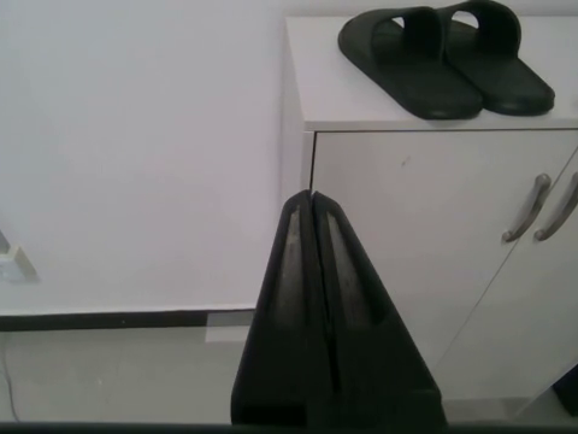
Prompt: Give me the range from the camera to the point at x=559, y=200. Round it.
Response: approximately 37 cm

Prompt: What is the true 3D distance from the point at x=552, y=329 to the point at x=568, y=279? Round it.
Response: approximately 12 cm

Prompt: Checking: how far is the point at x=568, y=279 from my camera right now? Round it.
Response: approximately 46 cm

